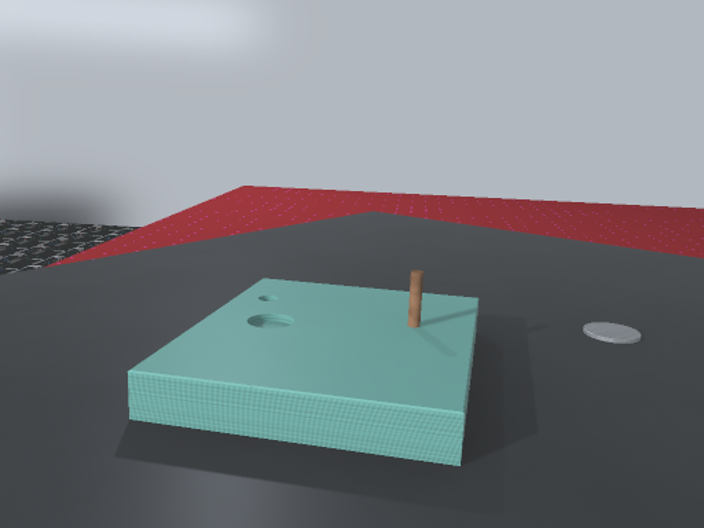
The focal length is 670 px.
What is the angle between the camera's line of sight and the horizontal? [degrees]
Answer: 13°
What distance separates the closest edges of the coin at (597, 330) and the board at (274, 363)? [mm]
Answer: 52 mm
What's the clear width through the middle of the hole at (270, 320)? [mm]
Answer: 19 mm
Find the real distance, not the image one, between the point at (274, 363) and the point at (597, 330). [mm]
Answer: 169 mm
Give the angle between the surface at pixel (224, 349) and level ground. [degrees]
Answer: 0°
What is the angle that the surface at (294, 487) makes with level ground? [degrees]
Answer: 0°
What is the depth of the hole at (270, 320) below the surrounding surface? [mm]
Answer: 3 mm
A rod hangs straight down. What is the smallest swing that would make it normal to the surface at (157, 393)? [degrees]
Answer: 90°
